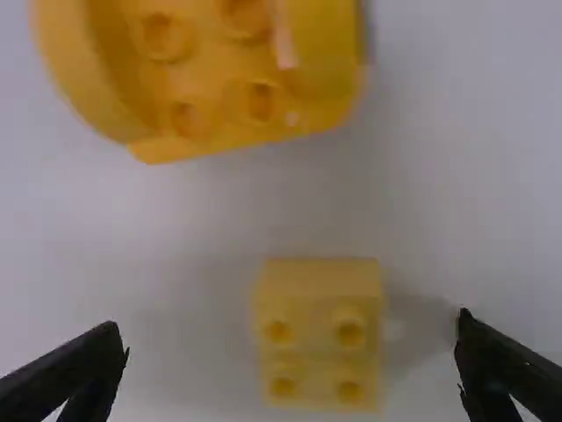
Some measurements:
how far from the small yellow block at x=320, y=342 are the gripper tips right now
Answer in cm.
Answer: ~1.4 cm.
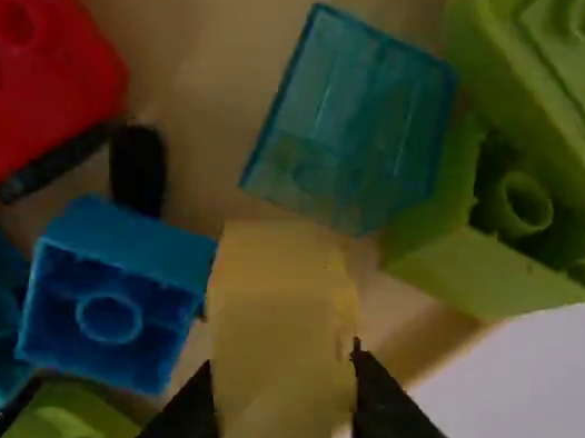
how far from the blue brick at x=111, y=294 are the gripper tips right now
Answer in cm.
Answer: ~4.2 cm.
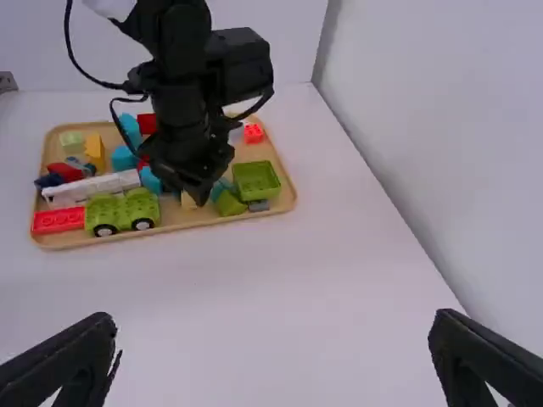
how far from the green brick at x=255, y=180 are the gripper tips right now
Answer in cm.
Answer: ~42.6 cm.
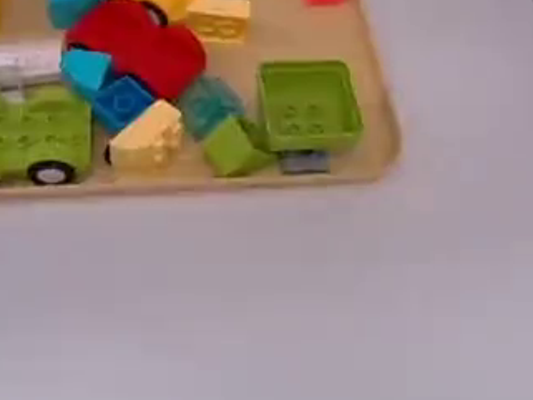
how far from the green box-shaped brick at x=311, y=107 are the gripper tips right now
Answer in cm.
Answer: ~35.0 cm.
